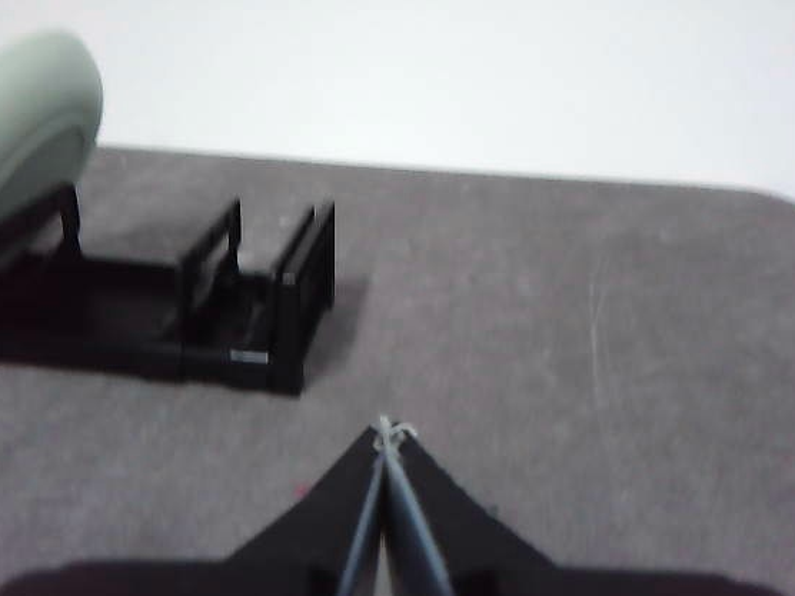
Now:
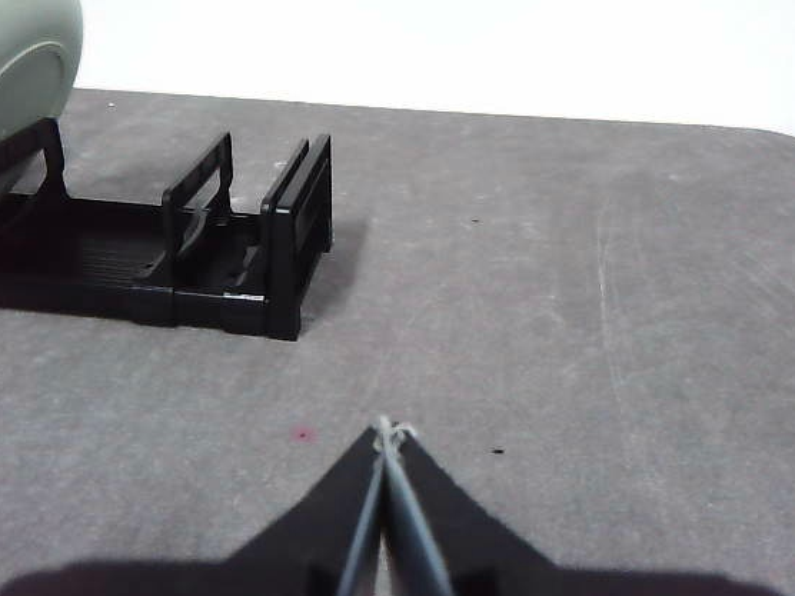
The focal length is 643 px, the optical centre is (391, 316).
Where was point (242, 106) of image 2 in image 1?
[250, 164]
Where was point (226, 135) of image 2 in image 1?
[236, 202]
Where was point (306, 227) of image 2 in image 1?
[310, 287]
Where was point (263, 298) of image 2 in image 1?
[268, 354]
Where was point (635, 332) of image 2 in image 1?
[626, 391]
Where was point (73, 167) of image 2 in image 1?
[86, 225]
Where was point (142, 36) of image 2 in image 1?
[155, 98]
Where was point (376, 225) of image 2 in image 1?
[377, 282]
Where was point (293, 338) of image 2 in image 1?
[296, 394]
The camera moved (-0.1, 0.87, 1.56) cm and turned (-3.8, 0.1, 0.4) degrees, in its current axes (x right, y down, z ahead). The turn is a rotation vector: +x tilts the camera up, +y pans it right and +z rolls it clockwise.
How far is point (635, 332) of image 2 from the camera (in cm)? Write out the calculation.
Match in image 1: (626, 391)
Lens distortion: small
Corrected for the turn = (626, 391) rotated by (3.8, -0.1, -0.4) degrees = (624, 346)
Shift in y = 346 − 332 = 14 px
Pixels from centre = 346 − 316 = 30 px
Depth = (focal length × move down − pixels from centre × move ahead) ÷ shift = (643 × 0.87 − 30 × 1.56) ÷ 14 = (559.41 − 46.8) ÷ 14 = 512.61 ÷ 14 = 36.6 cm
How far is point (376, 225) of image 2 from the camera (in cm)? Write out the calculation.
Match in image 1: (377, 282)
Lens distortion: small
Corrected for the turn = (377, 282) rotated by (3.8, -0.1, -0.4) degrees = (375, 239)
Shift in y = 239 − 225 = 14 px
Pixels from centre = 239 − 316 = -77 px
Depth = (focal length × move down − pixels from centre × move ahead) ÷ shift = (643 × 0.87 − (-77) × 1.56) ÷ 14 = (559.41 − (-120.12)) ÷ 14 = 679.53 ÷ 14 = 48.5 cm
